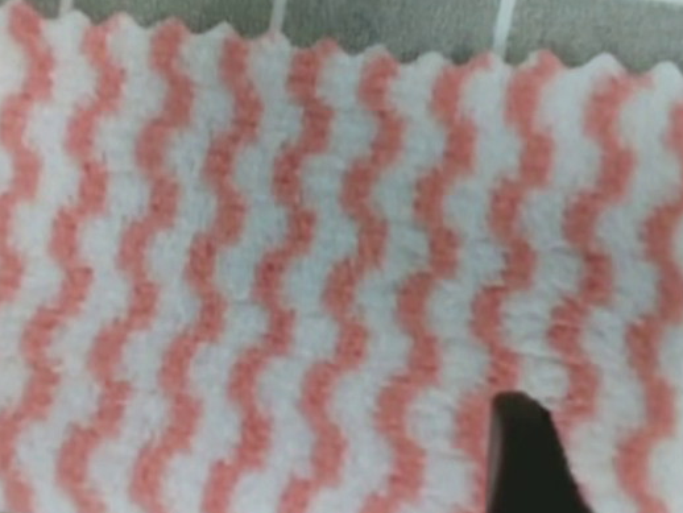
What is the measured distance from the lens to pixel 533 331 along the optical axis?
0.162m

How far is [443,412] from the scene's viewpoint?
0.528 feet

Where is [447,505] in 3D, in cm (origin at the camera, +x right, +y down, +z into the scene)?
(2.1, 5.0, 15.9)

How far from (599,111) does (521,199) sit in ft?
0.078

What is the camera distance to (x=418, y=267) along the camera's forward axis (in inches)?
6.52

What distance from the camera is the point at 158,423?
16.6cm

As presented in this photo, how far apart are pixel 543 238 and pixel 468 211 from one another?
0.053 feet

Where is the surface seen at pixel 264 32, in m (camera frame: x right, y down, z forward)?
(-0.017, -0.048, 0.176)

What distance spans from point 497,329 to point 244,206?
59mm

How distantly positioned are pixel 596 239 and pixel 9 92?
0.129 metres

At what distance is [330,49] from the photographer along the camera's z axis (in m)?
0.173

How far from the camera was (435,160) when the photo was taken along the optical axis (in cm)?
16.8

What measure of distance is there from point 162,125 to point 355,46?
0.045 metres

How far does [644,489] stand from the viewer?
15.6 centimetres

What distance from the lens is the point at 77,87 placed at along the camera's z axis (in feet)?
0.581

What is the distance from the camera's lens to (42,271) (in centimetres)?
17.3

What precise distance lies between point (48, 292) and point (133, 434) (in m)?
0.036

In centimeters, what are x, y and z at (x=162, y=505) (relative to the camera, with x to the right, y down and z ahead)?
(-3.7, 5.1, 16.4)
